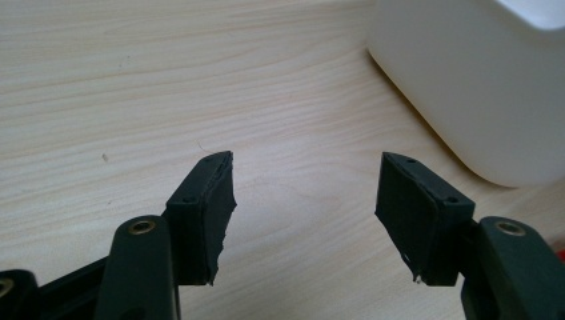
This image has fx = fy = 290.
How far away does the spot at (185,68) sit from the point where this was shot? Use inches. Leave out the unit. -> 8.2
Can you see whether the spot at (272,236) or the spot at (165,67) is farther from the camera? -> spot at (165,67)
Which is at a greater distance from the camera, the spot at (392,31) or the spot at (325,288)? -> spot at (392,31)
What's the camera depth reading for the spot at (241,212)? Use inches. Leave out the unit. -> 6.0
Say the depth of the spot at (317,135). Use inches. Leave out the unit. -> 7.4
